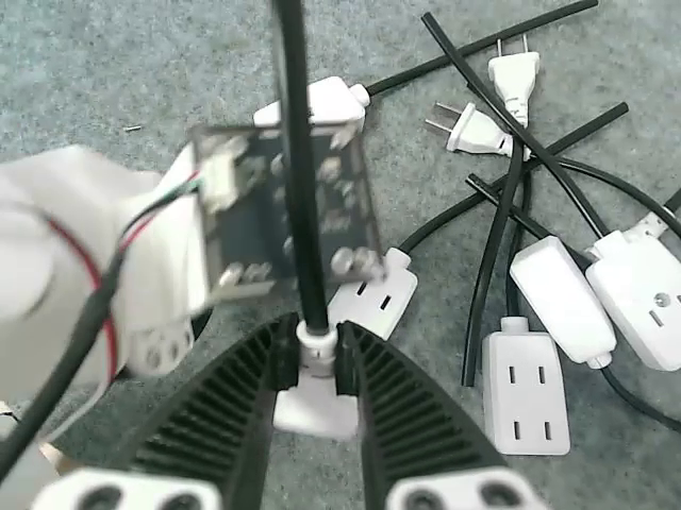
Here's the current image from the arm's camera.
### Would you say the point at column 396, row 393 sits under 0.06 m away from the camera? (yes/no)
No

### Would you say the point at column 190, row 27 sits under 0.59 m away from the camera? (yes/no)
Yes

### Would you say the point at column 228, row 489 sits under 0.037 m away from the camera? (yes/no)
No

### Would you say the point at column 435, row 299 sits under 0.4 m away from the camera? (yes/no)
Yes

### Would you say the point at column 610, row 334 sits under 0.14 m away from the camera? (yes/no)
No

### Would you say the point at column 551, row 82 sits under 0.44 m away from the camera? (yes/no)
Yes

